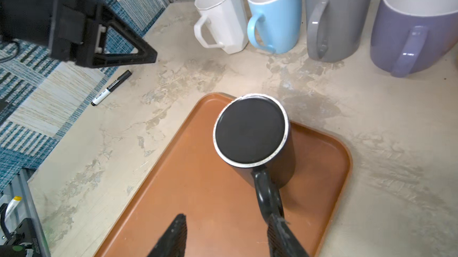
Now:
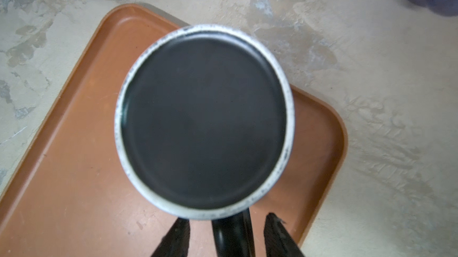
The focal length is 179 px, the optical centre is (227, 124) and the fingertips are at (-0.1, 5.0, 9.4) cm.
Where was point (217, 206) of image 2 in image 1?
[255, 162]
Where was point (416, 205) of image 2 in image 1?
[432, 215]
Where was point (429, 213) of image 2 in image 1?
[446, 222]
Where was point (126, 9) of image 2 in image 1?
[210, 95]
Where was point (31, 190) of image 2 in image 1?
[146, 197]
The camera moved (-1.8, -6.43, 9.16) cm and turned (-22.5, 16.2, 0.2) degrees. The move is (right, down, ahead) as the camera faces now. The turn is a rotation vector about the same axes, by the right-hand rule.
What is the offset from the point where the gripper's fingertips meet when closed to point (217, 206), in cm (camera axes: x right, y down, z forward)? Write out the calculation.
Same point in image 1: (255, 162)
Lens distortion: small
Without the rotation = (255, 162) rotated by (22.5, -16.2, -0.2) degrees = (203, 90)
Parallax in y = 90 - 206 = -116 px
Pixels from centre = 90 - 124 = -34 px
Depth = (focal length * move down - pixels from centre * move ahead) / parallax = (179 * (-6.43) - (-34) * 9.16) / (-116) = (-1150.97 - (-311.44)) / (-116) = -839.53 / (-116) = 7.2 cm
Right of the camera ~ -0.4 cm
Down from the camera ~ 3.1 cm
Offset = (right, down, depth) - fingertips = (-0.4, 3.1, 7.2) - (-0.1, 5.0, 9.4) = (-0.3, -1.9, -2.2) cm
Would closing now pinch that exact spot? no
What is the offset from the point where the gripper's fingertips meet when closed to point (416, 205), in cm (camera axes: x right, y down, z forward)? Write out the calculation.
Same point in image 1: (432, 215)
Lens distortion: small
Without the rotation = (432, 215) rotated by (22.5, -16.2, -0.2) degrees = (330, 127)
Parallax in x = 330 - 416 = -86 px
Pixels from centre = 330 - 227 = 103 px
Depth = (focal length * move right - pixels from centre * move ahead) / parallax = (179 * (-1.8) - 103 * 9.16) / (-86) = (-322.2 - 943.48) / (-86) = -1265.68 / (-86) = 14.7 cm
Right of the camera ~ 15.6 cm
Down from the camera ~ 6.3 cm
Offset = (right, down, depth) - fingertips = (15.6, 6.3, 14.7) - (-0.1, 5.0, 9.4) = (15.7, 1.3, 5.3) cm
Would closing now pinch that exact spot? no
